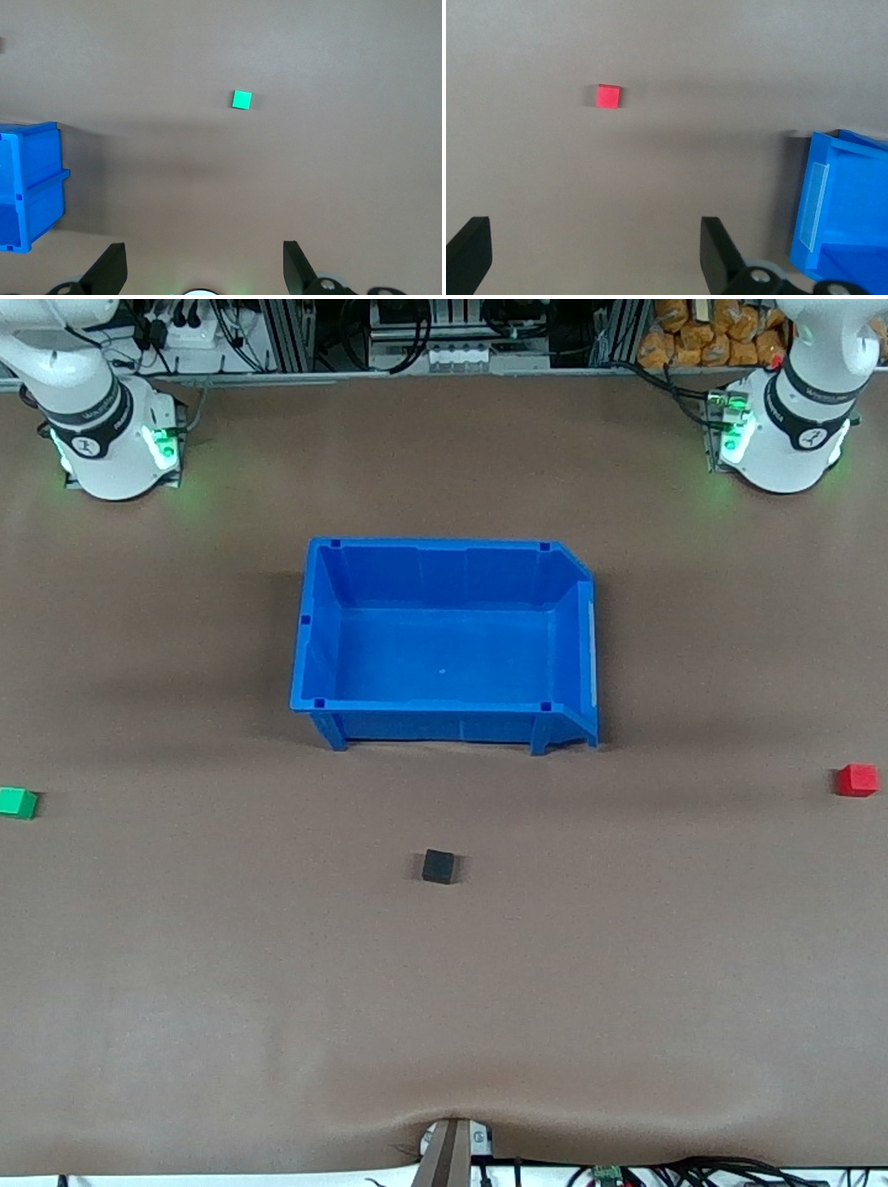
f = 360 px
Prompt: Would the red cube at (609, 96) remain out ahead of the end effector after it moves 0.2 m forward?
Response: yes

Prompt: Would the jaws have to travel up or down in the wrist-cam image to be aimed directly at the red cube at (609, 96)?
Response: up

